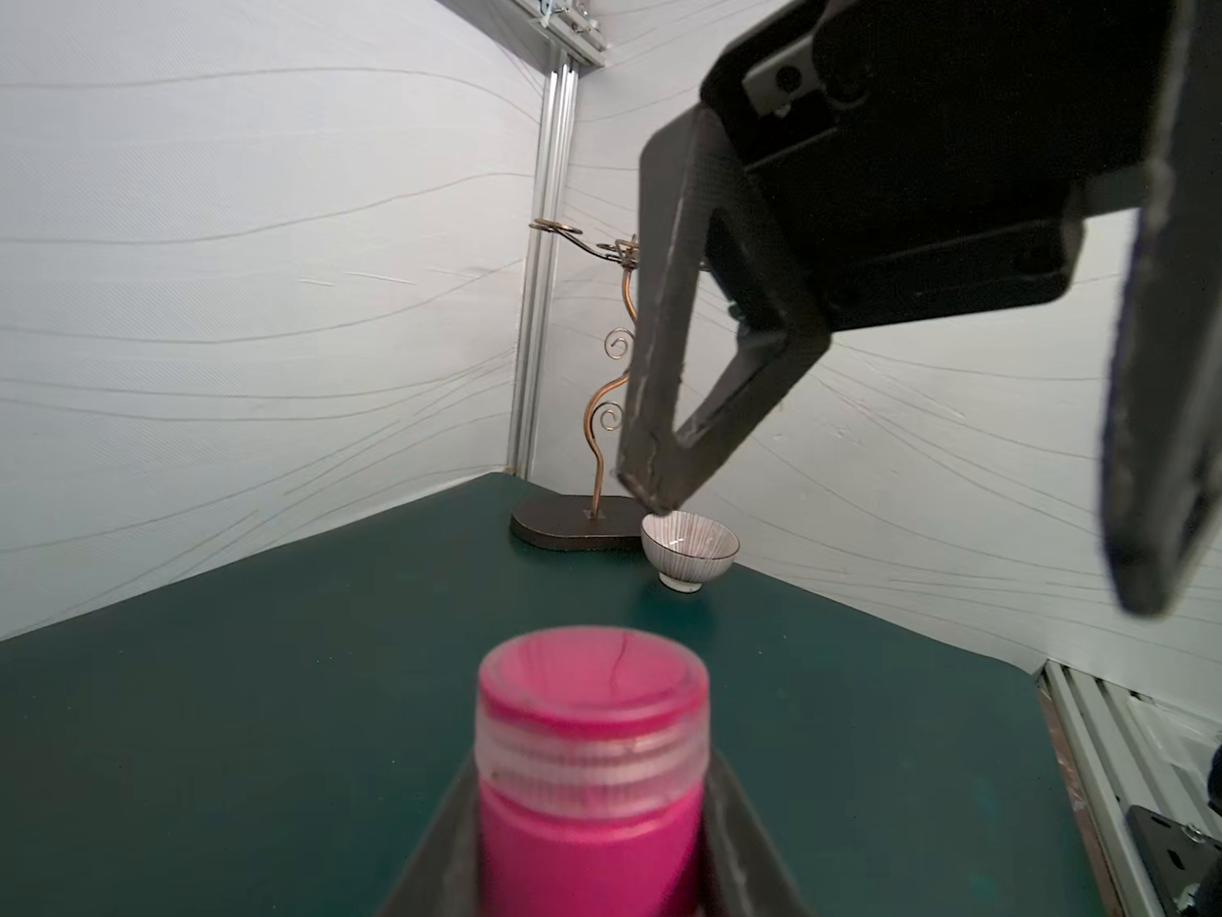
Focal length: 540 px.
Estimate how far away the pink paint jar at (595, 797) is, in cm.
7.5
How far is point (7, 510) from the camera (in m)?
0.38
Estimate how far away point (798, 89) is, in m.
0.12
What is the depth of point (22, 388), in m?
0.37
